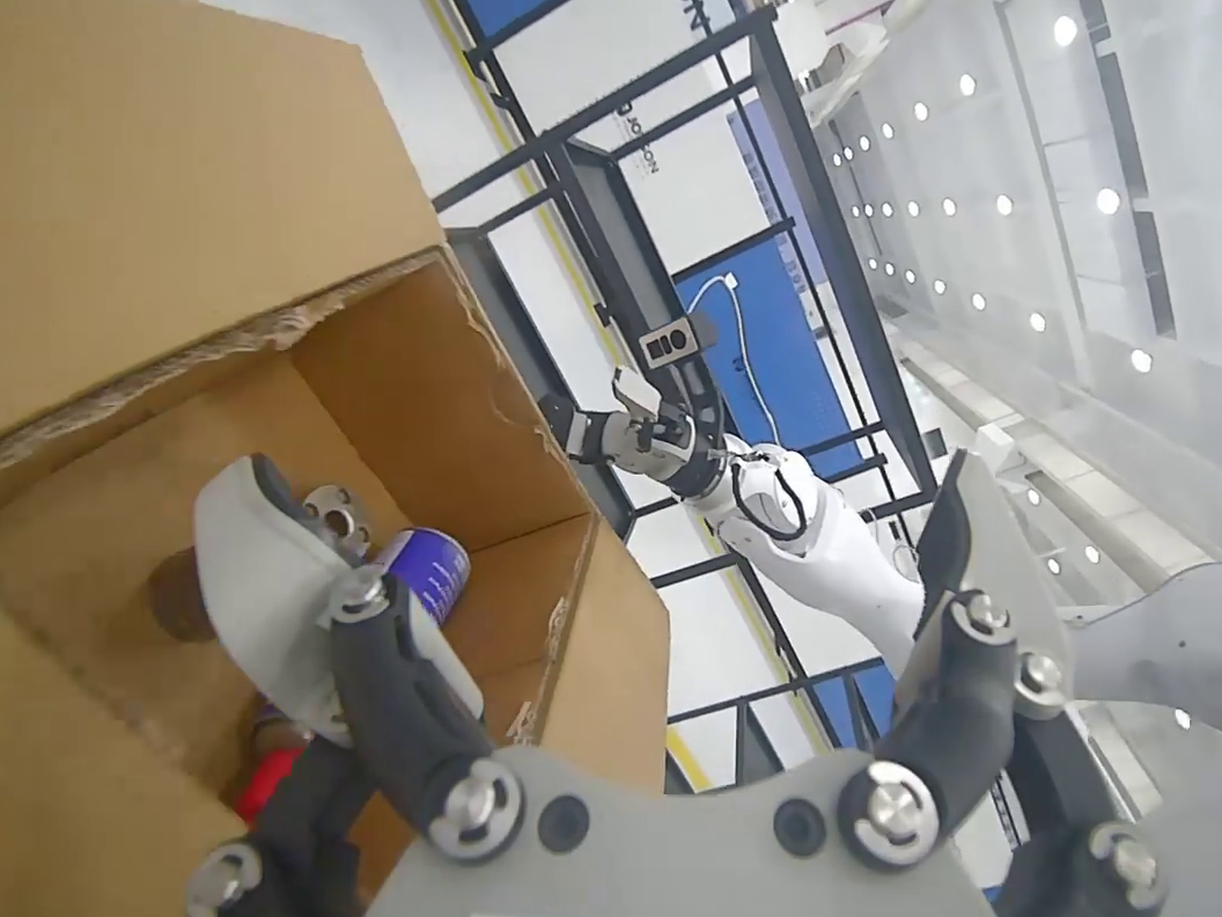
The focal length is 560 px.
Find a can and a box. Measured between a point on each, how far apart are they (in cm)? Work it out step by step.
Can: pixel (421, 557), depth ≈ 41.3 cm
Box: pixel (215, 264), depth ≈ 19.4 cm
Gap in the image plane ≈ 15.7 cm
Depth gap = 41.3 - 19.4 = 21.9 cm
Straight-line distance = √(gap in the image plane² + depth gap²) = √(15.7² + 21.9²) = 26.9 cm
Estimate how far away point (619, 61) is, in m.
2.642
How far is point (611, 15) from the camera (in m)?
2.569
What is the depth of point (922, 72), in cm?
495.0
